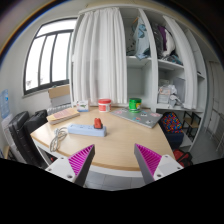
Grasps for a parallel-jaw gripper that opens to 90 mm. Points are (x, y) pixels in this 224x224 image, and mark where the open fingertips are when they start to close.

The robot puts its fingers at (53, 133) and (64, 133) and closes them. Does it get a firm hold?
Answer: Yes

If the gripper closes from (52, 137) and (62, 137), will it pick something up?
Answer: Yes

